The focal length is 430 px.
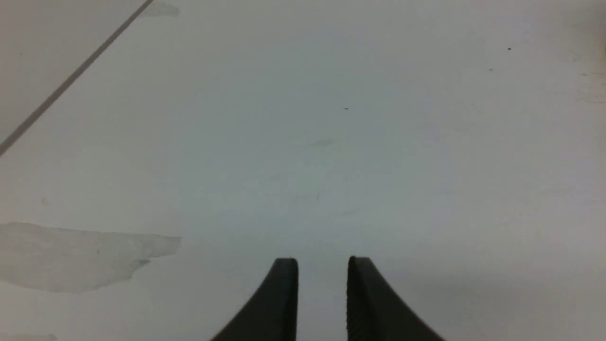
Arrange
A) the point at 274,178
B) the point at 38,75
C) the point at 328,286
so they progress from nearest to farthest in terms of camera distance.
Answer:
the point at 328,286 < the point at 274,178 < the point at 38,75

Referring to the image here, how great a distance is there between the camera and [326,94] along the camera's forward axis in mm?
392

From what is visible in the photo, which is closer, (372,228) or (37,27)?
(372,228)

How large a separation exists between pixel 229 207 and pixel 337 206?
2.97 inches

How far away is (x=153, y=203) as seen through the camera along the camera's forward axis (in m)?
0.304

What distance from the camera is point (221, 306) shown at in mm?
243

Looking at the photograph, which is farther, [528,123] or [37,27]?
[37,27]

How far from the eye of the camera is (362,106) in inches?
14.84

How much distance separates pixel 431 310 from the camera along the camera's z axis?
0.234 meters

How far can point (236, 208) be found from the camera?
0.296 meters

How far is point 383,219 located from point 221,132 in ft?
0.521

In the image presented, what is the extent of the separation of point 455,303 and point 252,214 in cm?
13.8

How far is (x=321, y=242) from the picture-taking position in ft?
0.890

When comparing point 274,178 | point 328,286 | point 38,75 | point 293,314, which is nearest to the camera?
point 293,314

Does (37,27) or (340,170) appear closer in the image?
(340,170)

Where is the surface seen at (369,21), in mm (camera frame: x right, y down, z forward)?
(72, -179, 496)

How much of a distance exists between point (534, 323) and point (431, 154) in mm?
140

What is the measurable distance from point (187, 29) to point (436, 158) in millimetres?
338

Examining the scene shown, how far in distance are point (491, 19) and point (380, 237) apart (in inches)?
13.50

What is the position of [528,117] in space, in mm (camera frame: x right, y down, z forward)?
(182, -48, 352)

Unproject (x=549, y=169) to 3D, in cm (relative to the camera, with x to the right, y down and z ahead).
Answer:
(17.4, -0.5, 30.7)

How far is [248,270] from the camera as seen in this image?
259mm

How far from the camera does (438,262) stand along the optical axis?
0.256 metres
